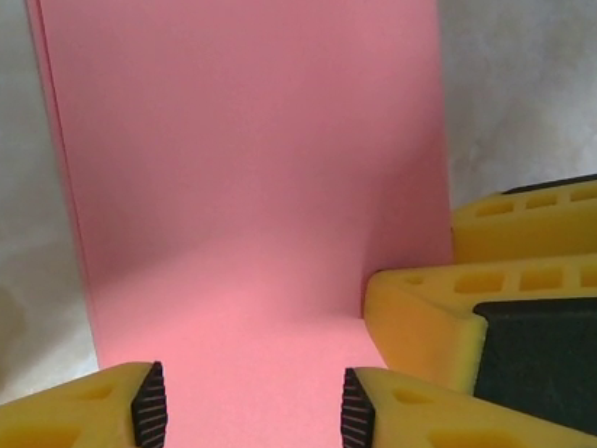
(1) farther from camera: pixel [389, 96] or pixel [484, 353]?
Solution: pixel [389, 96]
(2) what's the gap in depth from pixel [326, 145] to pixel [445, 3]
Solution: approximately 3.0 centimeters
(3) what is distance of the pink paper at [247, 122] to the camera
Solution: approximately 12.3 centimeters
